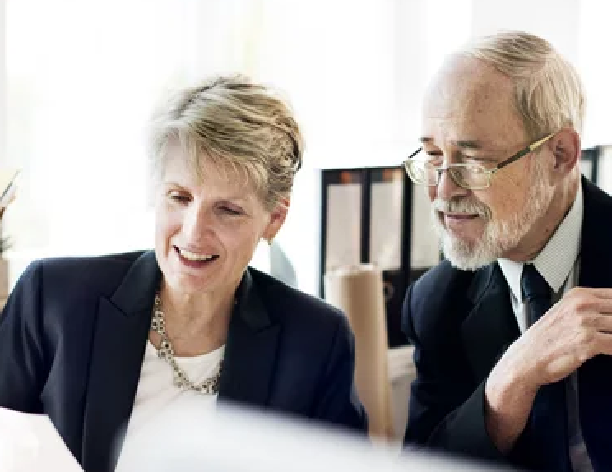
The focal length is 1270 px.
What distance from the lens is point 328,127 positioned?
3.22 meters

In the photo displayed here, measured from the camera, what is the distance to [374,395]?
8.35 ft

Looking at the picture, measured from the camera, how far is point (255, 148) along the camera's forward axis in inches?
69.7

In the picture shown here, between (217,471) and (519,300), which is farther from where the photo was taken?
(519,300)

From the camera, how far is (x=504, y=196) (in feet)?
5.82

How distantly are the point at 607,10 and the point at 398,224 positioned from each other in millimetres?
1289

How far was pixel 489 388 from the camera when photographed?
1.74 meters

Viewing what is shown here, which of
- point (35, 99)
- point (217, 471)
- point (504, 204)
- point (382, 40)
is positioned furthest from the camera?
point (382, 40)

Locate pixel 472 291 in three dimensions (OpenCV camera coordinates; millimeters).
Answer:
(250, 84, 1917)

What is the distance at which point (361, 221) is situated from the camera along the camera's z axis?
8.72 feet

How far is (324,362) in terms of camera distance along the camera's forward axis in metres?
1.83

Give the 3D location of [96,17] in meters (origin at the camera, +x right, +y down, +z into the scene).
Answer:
(-0.46, -0.48, 2.77)

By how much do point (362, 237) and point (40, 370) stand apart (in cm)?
101

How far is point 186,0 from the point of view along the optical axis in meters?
2.92

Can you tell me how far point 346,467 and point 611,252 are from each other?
475mm

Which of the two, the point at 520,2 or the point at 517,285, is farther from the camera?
the point at 520,2

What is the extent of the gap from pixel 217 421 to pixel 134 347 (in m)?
0.16

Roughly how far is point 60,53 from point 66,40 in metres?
0.03

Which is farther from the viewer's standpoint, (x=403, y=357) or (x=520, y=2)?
(x=520, y=2)

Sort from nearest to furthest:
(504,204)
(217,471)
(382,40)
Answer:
(217,471), (504,204), (382,40)

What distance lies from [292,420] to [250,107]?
446 millimetres

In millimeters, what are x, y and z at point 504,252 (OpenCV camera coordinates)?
(283, 23, 1827)

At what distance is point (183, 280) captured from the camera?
177 centimetres
